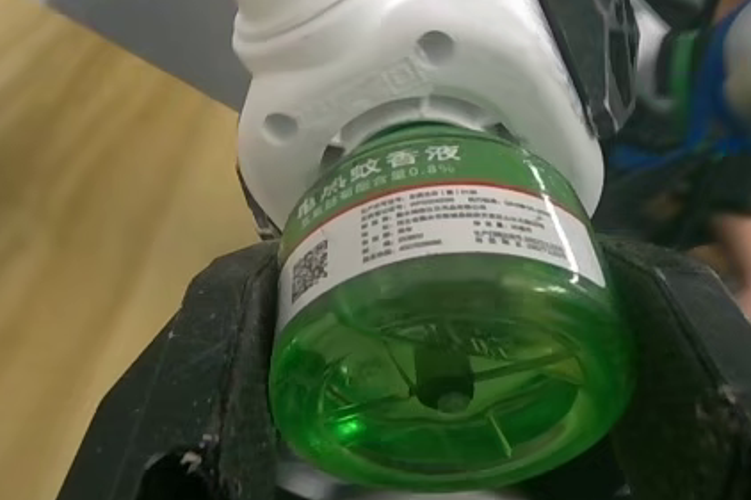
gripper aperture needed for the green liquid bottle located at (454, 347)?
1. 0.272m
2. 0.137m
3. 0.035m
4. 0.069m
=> 3
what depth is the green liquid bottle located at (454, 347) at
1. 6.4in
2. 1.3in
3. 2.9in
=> 3
